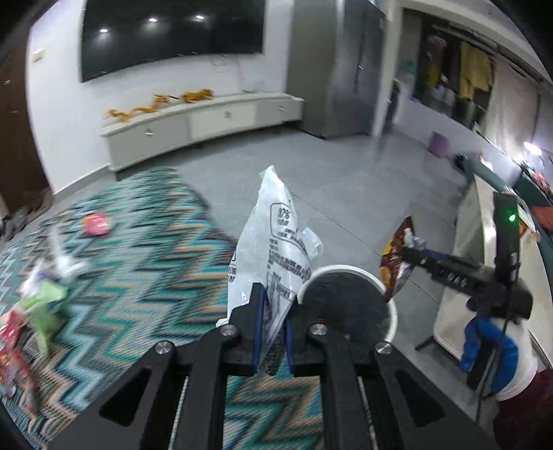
### Now find how far pixel [149, 93] is from pixel [265, 391].
1) 0.73 m
2) 1.81 m
3) 1.15 m
2

### depth check: pixel [149, 93] beyond pixel [158, 184]?
1) No
2) Yes
2

### Need the closer of pixel [265, 391] and pixel [260, 63] to the camera.
1) pixel [265, 391]
2) pixel [260, 63]
1

### From this vantage point, how far off is pixel [413, 194]?
1) 0.82 m
2) 1.37 m
2

